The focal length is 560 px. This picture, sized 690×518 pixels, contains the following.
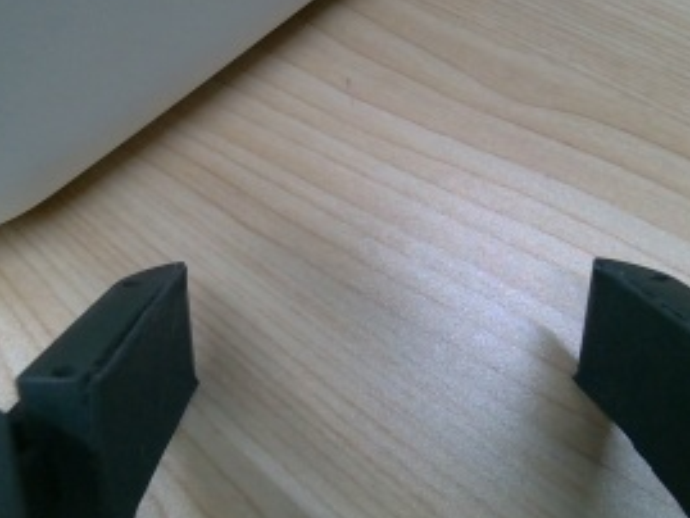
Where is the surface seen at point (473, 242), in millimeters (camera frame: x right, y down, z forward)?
(28, -4, 120)

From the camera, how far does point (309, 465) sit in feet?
0.320

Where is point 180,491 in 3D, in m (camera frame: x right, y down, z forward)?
(-0.028, 0.040, 0.095)

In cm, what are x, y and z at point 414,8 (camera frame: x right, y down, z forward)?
(2.0, -7.1, 15.7)

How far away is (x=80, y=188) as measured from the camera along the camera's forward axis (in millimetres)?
126

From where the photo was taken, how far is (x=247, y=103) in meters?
0.139

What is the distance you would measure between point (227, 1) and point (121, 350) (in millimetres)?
84

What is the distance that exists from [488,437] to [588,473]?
18 mm

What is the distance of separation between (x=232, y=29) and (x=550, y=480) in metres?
0.113

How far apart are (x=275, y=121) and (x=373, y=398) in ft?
0.234

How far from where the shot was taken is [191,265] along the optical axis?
0.383 feet

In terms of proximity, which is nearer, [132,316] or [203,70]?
[132,316]

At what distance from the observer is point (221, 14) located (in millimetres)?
119

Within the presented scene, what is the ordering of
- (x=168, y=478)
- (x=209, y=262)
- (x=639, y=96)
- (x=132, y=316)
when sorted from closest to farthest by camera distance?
(x=132, y=316)
(x=168, y=478)
(x=209, y=262)
(x=639, y=96)

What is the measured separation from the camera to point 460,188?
12.7 centimetres

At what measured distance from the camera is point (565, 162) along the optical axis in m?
0.131

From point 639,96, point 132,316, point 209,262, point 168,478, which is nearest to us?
point 132,316

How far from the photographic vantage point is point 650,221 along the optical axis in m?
0.124

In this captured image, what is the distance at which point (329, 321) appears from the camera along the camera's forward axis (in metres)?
0.111

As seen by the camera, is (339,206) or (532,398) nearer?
(532,398)

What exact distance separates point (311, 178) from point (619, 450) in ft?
0.271

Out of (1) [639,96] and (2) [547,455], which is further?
(1) [639,96]

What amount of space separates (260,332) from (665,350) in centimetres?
6.9
